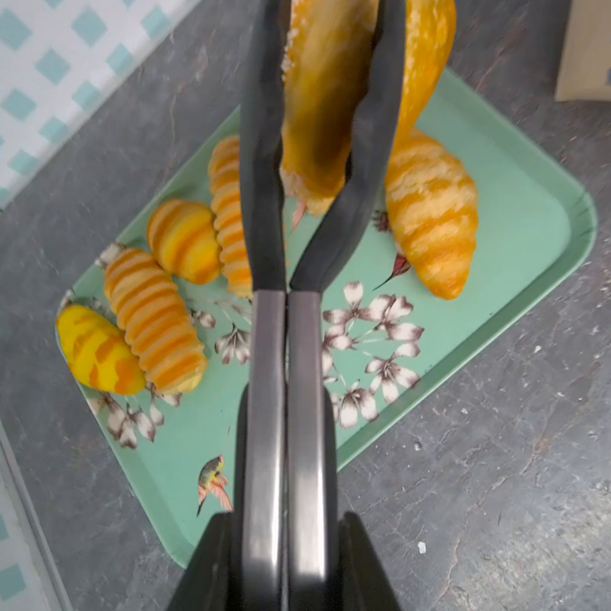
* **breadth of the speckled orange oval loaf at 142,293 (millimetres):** 62
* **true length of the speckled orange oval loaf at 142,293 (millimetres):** 147
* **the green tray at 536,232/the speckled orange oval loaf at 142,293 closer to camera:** green tray
